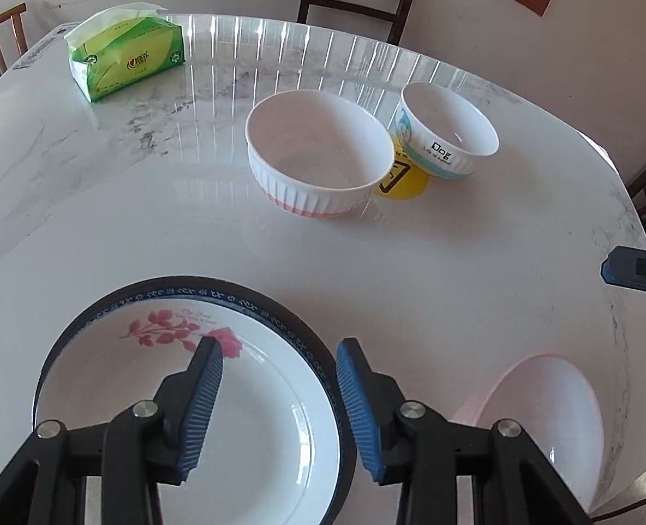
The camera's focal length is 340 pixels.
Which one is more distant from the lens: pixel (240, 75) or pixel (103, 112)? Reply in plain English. Of pixel (240, 75) and pixel (103, 112), the one farther from the camera is pixel (240, 75).
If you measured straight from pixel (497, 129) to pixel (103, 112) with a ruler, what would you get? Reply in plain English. The Euclidean distance from pixel (497, 129) to pixel (103, 112) measures 54.6 centimeters.
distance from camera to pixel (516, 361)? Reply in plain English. The distance between the lens and pixel (516, 361) is 26.2 centimeters.
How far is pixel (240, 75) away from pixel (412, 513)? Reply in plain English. A string stretched from pixel (240, 75) to pixel (412, 513) would measure 43.6 centimeters.
